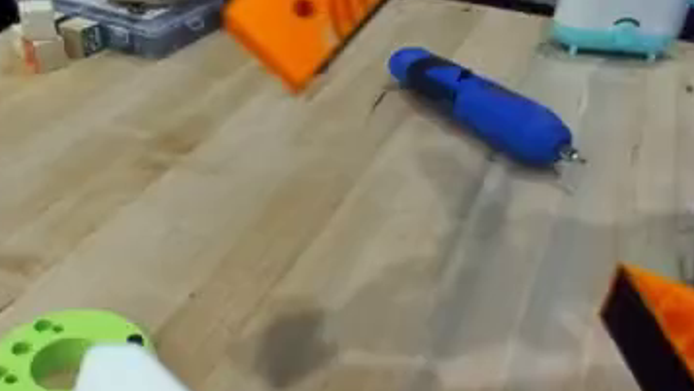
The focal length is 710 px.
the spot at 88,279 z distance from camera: 42.7 cm
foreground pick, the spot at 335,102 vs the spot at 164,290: The spot at 164,290
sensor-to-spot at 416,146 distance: 61.5 cm
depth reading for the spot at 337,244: 48.6 cm
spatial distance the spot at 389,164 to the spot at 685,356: 44.6 cm
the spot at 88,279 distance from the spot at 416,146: 30.3 cm
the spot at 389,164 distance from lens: 58.4 cm
